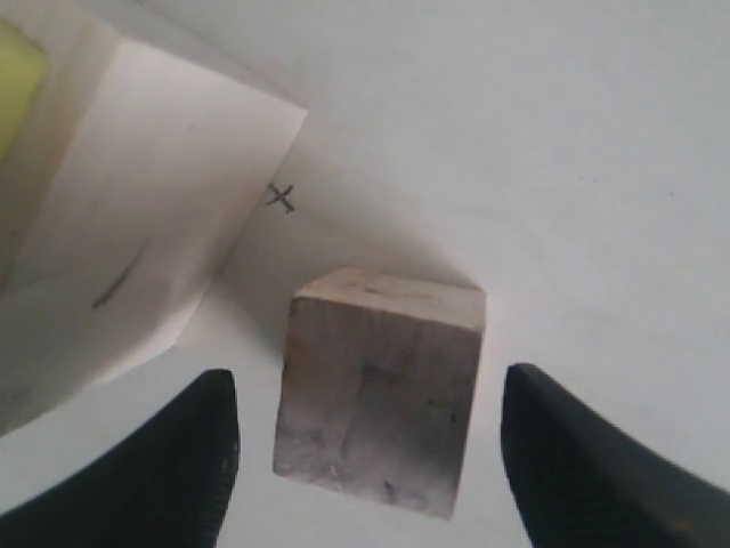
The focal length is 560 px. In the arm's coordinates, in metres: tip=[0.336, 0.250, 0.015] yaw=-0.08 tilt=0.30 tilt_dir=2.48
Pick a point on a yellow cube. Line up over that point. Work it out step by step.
Yellow cube: at (24, 63)
Spot straight below the gripper: (370, 410)
Offset right in the image ≈ -0.036 m
Offset up in the image ≈ 0.065 m
Image right, in the arm's axes = (cos(yaw), sin(yaw)) = (cos(-0.08), sin(-0.08)) = (0.997, -0.080)
Image up, in the arm's axes = (-sin(yaw), cos(yaw)) = (0.080, 0.997)
Move = offset right × image right + offset up × image up = -0.036 × (0.997, -0.080) + 0.065 × (0.080, 0.997) = (-0.031, 0.068) m
Target = tip + move = (0.336, 0.250) + (-0.031, 0.068) = (0.305, 0.318) m
Length of the move = √((-0.031)² + 0.068²) = 0.075 m
Already lined up (within 0.02 m)? 0.075 ≥ 0.02, so no
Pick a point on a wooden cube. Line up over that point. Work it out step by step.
Wooden cube: at (381, 365)
Spot straight below the gripper: (370, 410)
Offset right in the image ≈ 0.004 m
Offset up in the image ≈ 0.013 m
Image right, in the arm's axes = (cos(yaw), sin(yaw)) = (cos(-0.08), sin(-0.08)) = (0.997, -0.080)
Image up, in the arm's axes = (-sin(yaw), cos(yaw)) = (0.080, 0.997)
Move = offset right × image right + offset up × image up = 0.004 × (0.997, -0.080) + 0.013 × (0.080, 0.997) = (0.005, 0.013) m
Target = tip + move = (0.336, 0.250) + (0.005, 0.013) = (0.341, 0.263) m
Length of the move = √(0.005² + 0.013²) = 0.014 m
Already lined up (within 0.02 m)? 0.014 < 0.02, so yes
